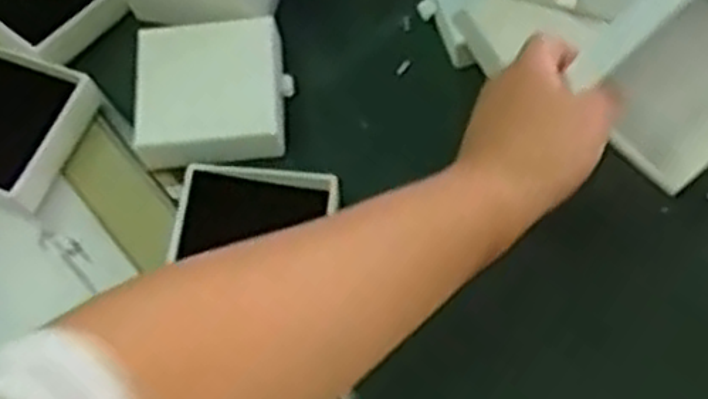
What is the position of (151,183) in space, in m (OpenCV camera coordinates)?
(-0.129, -0.011, 0.630)

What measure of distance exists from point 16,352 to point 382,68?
14.54 inches

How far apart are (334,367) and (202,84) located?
26.9 centimetres

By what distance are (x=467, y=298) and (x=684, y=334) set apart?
13.0cm

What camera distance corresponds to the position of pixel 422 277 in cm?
42.6

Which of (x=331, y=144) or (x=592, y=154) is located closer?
(x=592, y=154)

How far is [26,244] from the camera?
2.002ft

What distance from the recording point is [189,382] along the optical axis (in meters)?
0.376

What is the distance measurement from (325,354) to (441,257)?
0.217ft

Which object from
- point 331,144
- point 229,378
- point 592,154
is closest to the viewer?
point 229,378

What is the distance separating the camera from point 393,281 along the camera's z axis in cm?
42.0

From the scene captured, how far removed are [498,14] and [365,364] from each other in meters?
0.287

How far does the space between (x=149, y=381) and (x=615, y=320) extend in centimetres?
31.5

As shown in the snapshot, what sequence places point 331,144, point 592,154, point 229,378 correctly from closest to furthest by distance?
1. point 229,378
2. point 592,154
3. point 331,144

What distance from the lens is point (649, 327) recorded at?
0.577 m

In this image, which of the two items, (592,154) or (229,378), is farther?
(592,154)

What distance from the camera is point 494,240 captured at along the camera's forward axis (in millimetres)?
442

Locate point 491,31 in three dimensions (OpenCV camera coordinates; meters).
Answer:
(0.090, -0.109, 0.619)

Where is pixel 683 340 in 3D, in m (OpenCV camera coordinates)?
(0.195, 0.083, 0.572)

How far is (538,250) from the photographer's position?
586 mm

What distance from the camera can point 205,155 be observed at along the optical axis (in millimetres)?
611

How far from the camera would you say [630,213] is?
0.583 meters

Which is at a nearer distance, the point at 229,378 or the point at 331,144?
the point at 229,378
